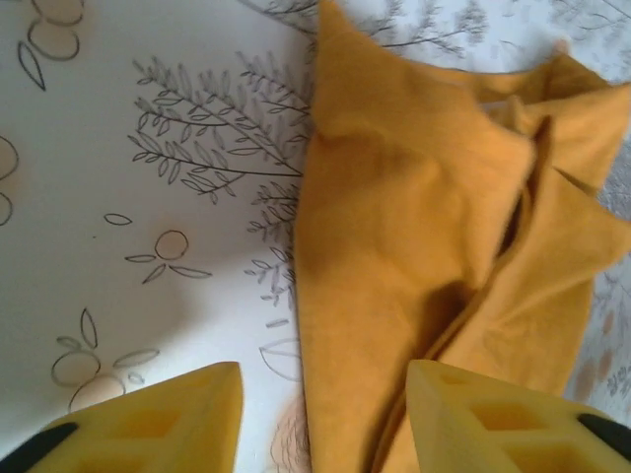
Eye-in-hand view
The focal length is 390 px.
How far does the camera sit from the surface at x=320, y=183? The camera is 4in from the surface at x=320, y=183.
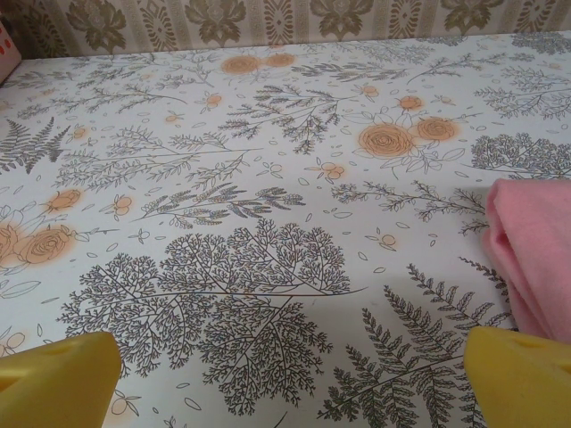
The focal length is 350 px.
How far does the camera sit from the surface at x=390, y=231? The camera is 8in from the surface at x=390, y=231.
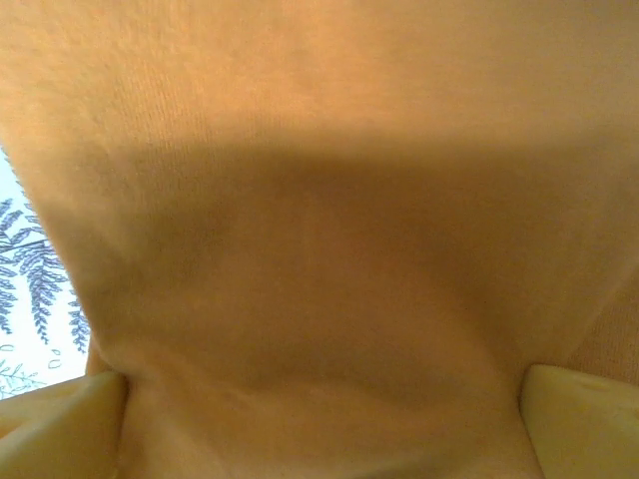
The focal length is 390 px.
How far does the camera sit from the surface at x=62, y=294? The camera is 5in from the surface at x=62, y=294.
